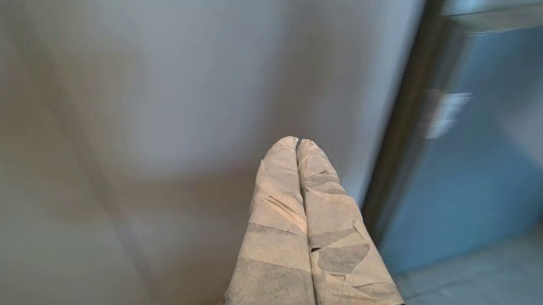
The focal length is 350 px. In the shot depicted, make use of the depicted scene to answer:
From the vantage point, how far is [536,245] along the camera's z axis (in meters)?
1.12

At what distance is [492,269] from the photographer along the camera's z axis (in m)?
1.06

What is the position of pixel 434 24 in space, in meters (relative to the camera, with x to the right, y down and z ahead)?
(0.232, -0.182, 0.509)

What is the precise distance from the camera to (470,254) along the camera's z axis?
1100 mm

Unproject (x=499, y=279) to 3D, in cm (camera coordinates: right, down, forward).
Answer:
(68.8, 38.5, 104.2)

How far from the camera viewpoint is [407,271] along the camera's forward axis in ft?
3.48

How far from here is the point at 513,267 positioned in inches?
42.17

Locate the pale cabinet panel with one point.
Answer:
(137, 107)

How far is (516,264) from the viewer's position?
107.7 cm

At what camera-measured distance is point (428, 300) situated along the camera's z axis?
994 millimetres

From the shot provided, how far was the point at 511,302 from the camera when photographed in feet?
3.25
